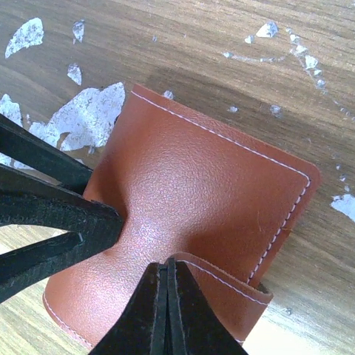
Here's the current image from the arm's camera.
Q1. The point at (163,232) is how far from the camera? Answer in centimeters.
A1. About 10.5 centimeters.

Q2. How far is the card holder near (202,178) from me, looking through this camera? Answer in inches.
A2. Looks like 4.0 inches.

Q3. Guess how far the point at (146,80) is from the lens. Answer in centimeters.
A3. Looks like 12.1 centimeters.

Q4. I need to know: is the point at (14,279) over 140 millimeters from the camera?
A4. nope

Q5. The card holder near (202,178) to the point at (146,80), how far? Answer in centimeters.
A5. About 5.1 centimeters apart.

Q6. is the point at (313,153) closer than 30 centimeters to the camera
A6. yep

